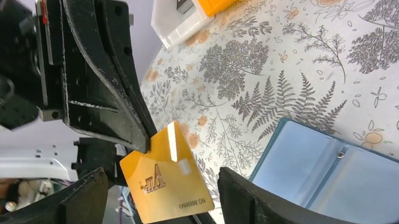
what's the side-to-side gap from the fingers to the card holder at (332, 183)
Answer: Right 169 mm
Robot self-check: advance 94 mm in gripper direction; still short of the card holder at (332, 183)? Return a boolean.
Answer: False
